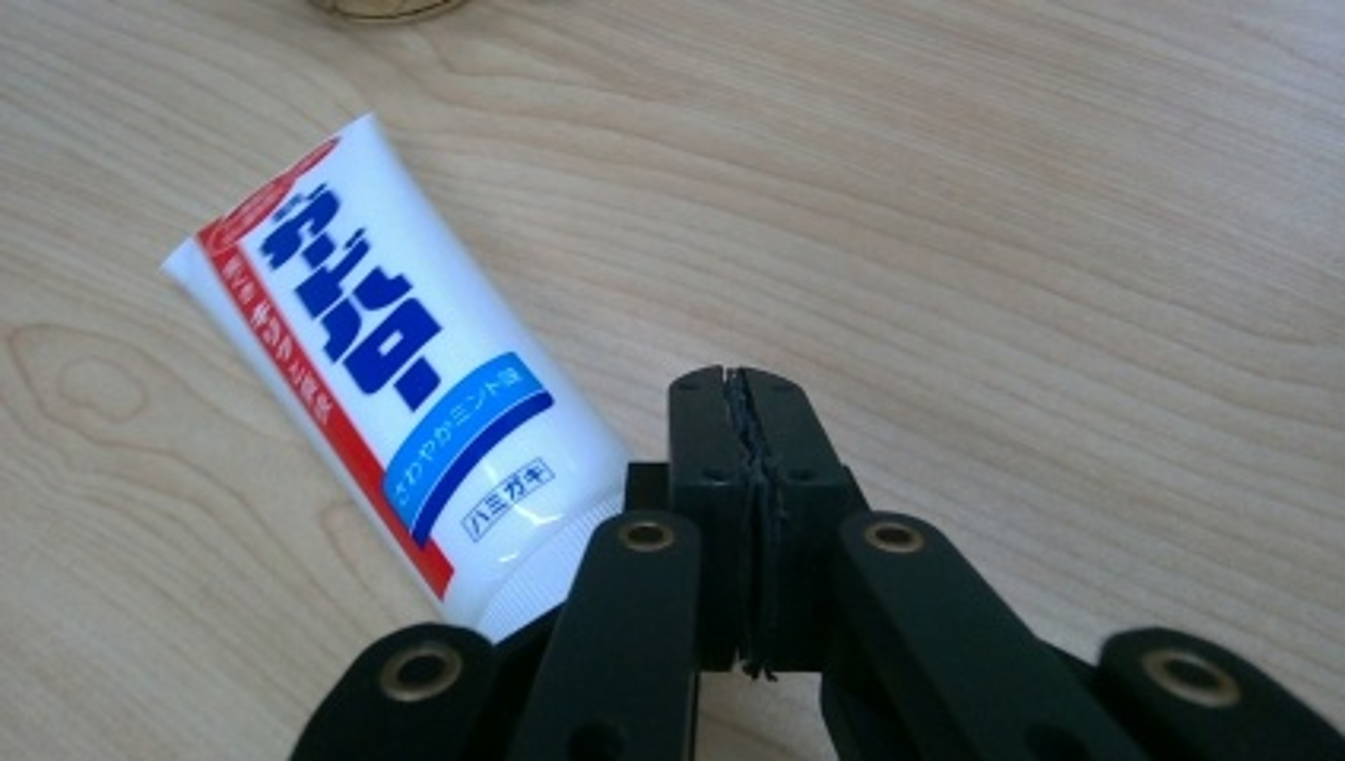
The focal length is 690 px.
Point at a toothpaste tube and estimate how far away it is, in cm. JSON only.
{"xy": [388, 372], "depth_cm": 12.2}
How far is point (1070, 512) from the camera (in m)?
0.133
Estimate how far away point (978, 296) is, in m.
0.155
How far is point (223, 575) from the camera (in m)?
0.136
